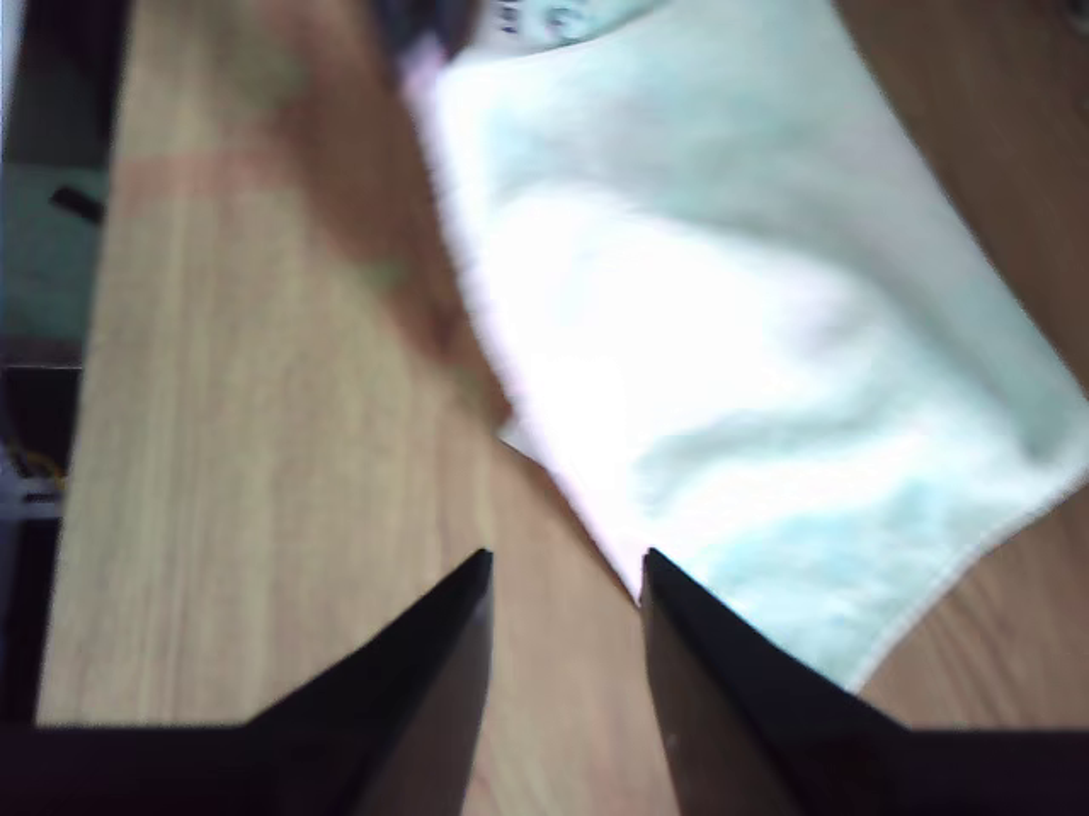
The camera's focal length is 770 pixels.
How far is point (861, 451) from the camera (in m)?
0.251
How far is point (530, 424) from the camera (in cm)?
23.4
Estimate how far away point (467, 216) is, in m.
0.242
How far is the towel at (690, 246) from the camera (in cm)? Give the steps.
Real size ≈ 23.6 cm
Endpoints: (562, 48), (924, 607)
Size in pixels = √((924 − 562)² + (607 − 48)²) = 666 px
Depth = focal length × real size / size in pixels = 770 × 23.6 / 666 = 27.3 cm
